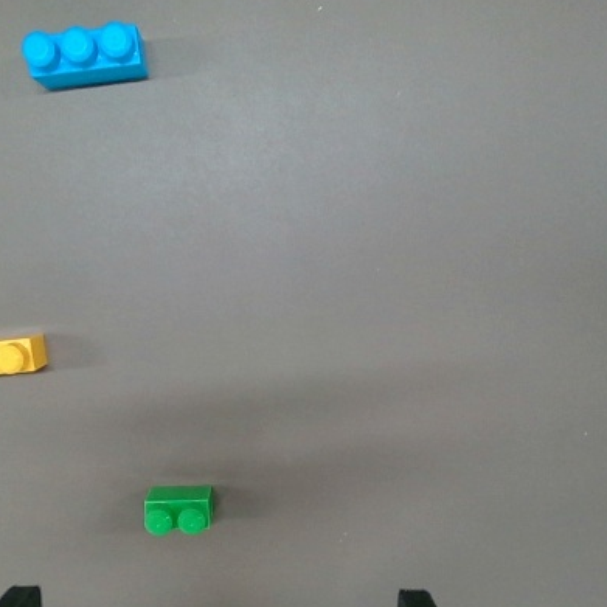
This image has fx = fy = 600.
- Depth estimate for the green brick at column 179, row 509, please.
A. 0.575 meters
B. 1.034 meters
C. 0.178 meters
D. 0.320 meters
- A
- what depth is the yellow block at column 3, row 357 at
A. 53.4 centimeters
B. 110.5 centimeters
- A
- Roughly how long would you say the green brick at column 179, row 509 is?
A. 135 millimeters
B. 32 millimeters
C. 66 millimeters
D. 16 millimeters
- C
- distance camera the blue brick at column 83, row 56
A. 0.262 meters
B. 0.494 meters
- B
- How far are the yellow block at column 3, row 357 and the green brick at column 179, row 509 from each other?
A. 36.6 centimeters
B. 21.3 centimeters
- B
